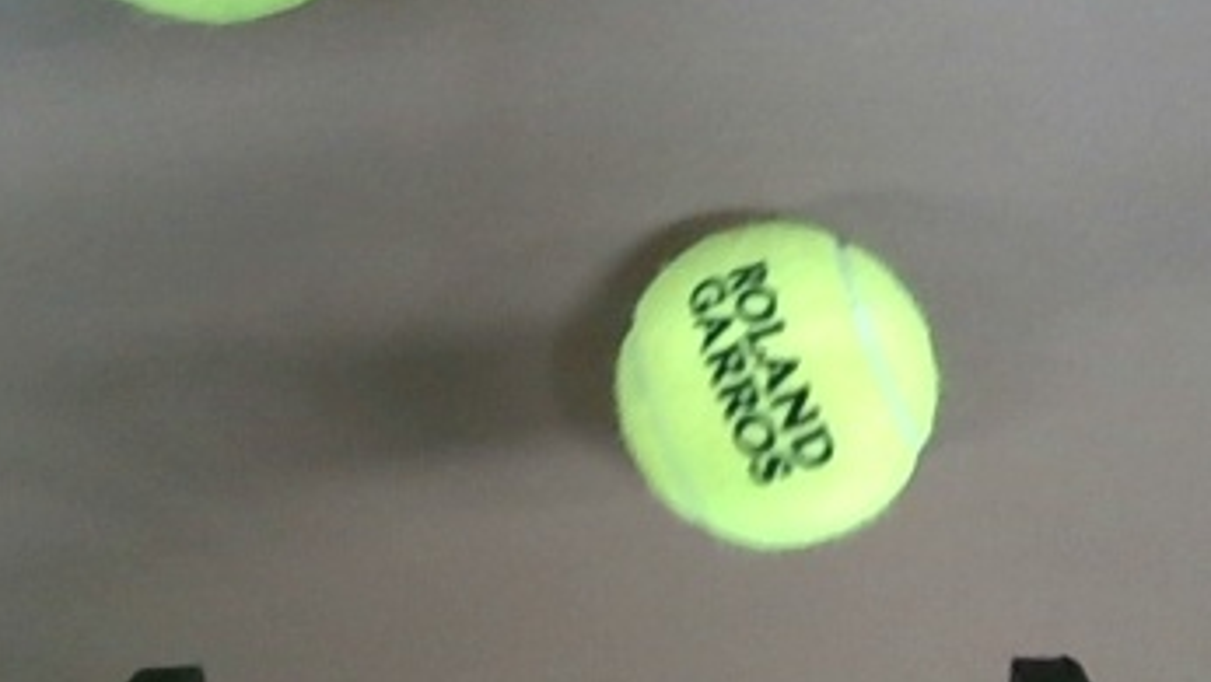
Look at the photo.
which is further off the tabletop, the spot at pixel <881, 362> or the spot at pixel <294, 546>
the spot at pixel <881, 362>
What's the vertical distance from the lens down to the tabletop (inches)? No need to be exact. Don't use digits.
twelve inches
